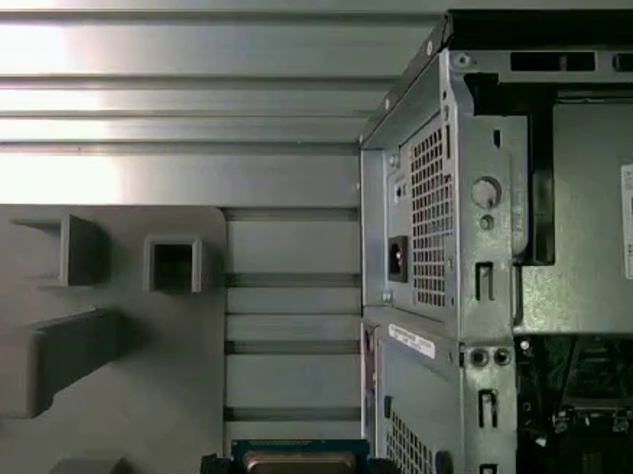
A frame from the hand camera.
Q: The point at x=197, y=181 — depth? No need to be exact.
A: 13 in
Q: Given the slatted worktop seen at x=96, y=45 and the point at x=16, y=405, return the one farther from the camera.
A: The slatted worktop seen at x=96, y=45
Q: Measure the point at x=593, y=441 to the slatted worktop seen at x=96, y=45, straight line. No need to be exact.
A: 15 in
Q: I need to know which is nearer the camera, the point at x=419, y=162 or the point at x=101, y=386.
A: The point at x=419, y=162
